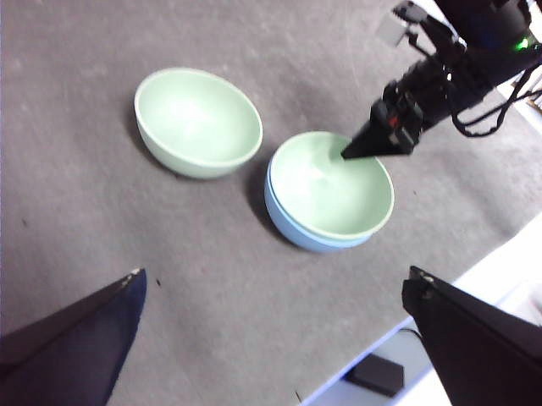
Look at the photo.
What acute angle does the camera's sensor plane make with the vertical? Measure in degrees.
about 49°

